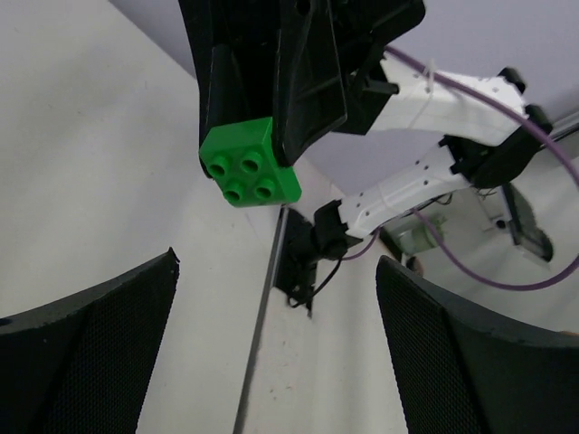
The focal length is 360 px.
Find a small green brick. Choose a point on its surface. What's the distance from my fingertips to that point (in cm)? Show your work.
Where the fingertips would meet: at (274, 261), depth: about 14.9 cm
Small green brick: at (236, 153), depth: about 15.2 cm
Forward = object depth - fingertip depth = 15.2 - 14.9 = 0.3 cm
Right of the fingertips: about -1.6 cm
Down from the fingertips: about -4.6 cm
Straight-line distance = sqrt(forward^2 + right^2 + down^2) = sqrt(0.3^2 + (-1.6)^2 + (-4.6)^2) = 4.9 cm
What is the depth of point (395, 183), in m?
0.533
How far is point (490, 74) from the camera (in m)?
0.683
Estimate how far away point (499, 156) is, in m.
0.422
